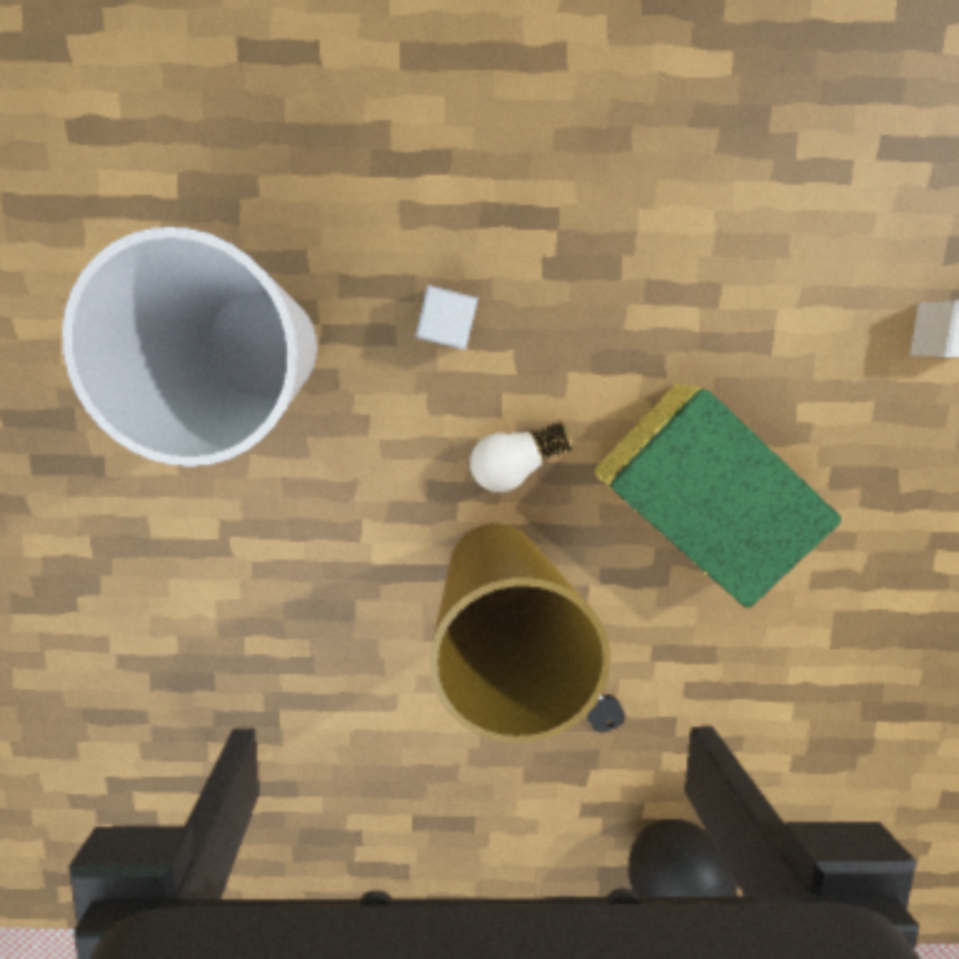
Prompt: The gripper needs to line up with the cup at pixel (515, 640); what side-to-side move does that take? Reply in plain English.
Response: Looks like 3.3 cm to the right.

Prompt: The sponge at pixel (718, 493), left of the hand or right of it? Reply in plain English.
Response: Right for the sponge at pixel (718, 493).

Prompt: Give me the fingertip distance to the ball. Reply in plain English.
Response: The ball is 27.1 cm away.

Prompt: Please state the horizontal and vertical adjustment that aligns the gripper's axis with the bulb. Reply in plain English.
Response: 3.2 cm to the right and 3.5 cm up.

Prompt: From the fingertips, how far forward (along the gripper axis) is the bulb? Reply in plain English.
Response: Around 17.8 cm to go.

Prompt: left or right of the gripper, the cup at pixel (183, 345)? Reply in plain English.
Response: Pretty sure it's left.

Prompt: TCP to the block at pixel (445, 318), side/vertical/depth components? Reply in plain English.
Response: Roughly 0.1 cm to the left, 9.8 cm up and 18.0 cm forward.

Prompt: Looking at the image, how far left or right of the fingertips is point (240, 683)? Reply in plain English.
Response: Looks like 11.5 cm to the left.

